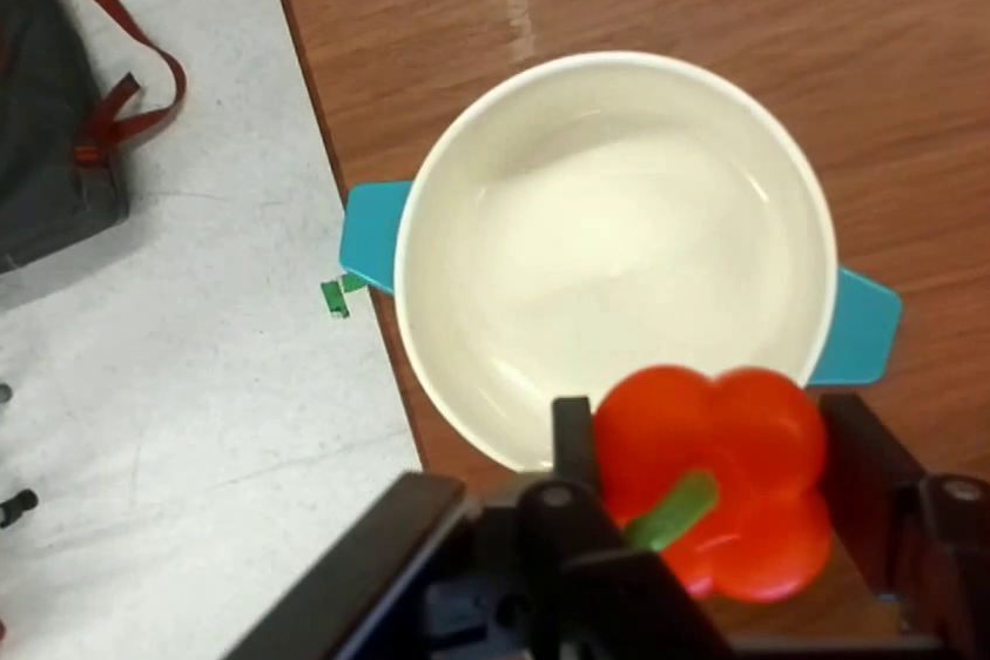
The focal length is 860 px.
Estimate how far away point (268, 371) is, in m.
1.074
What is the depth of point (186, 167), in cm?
103.6
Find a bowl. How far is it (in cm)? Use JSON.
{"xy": [610, 219], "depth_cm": 29.2}
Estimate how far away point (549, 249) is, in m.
0.296
